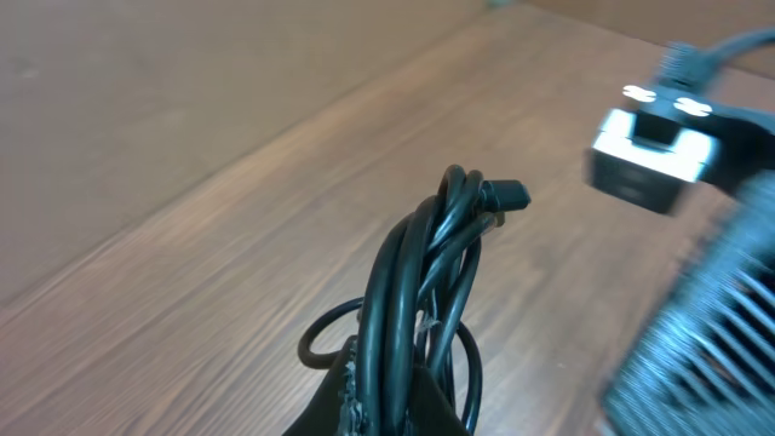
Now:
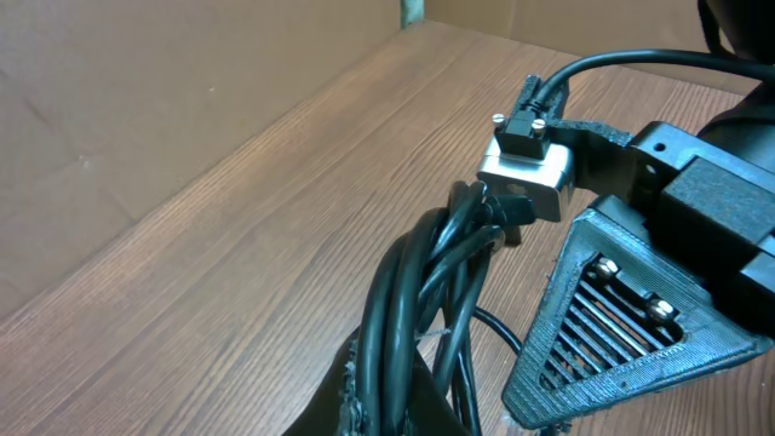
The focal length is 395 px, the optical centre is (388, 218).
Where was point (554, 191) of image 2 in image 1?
[679, 184]
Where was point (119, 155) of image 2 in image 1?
[204, 109]
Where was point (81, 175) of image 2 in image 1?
[170, 124]
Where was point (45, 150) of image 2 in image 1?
[143, 97]
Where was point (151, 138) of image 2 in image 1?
[235, 96]
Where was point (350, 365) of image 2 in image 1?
on the gripper
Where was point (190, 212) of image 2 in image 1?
[262, 172]
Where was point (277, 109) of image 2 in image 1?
[354, 81]
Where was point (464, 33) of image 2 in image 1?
[554, 19]
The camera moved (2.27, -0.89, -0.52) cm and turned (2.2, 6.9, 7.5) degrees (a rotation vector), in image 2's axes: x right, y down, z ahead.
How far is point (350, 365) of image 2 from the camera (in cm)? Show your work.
In image 1: it moves with the camera, so can't triangulate
Depth by eye ~ 7.7 cm
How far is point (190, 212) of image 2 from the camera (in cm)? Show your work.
In image 1: (262, 172)
Lens distortion: small
With the camera's turn undone = (262, 172) rotated by (-2.2, -6.9, -7.5) degrees = (204, 206)
Shift in x = 204 - 190 = 14 px
Pixels from centre = 204 - 388 = -184 px
Depth = (focal length * move right - pixels from centre * move ahead) / shift = (395 * 2.27 - (-184) * (-0.52)) / 14 = (896.65 - 95.68) / 14 = 800.97 / 14 = 57.2 cm
